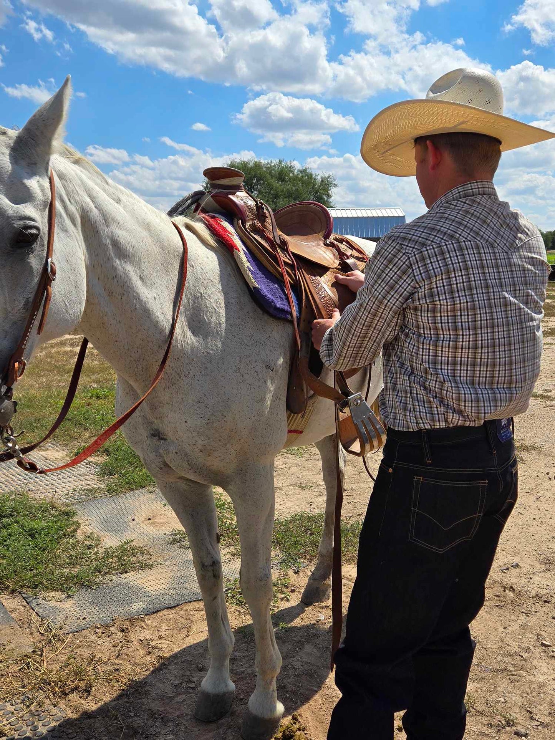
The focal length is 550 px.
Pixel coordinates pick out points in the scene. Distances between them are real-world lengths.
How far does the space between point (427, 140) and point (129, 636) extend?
2848mm

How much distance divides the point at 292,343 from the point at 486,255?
3.20ft

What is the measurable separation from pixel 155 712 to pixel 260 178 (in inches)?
1235

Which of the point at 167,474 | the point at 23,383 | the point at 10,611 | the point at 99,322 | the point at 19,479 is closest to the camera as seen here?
the point at 99,322

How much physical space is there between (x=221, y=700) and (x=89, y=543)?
70.5 inches

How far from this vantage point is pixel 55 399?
7445 millimetres

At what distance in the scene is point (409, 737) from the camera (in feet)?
6.63

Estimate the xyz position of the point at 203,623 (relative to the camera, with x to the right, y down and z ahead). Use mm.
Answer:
(-429, 1470, 3166)

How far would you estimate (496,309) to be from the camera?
1.55m

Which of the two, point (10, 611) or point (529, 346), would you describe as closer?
point (529, 346)

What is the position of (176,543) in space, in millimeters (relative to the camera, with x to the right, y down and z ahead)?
(-738, 1269, 3996)

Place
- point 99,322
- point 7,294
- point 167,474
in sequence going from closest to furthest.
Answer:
point 7,294 → point 99,322 → point 167,474

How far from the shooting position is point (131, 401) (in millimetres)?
2242

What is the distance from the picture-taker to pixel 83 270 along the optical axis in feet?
5.85

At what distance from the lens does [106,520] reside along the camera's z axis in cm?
429

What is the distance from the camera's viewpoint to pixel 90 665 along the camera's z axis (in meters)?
2.76

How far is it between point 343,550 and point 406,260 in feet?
9.16

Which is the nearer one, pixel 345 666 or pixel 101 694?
pixel 345 666

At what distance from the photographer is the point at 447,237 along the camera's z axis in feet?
5.06

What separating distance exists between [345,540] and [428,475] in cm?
255

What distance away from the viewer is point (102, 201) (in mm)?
1879

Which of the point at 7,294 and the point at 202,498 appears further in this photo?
the point at 202,498

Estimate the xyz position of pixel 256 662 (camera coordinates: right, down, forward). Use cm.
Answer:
(-9, 133, 249)
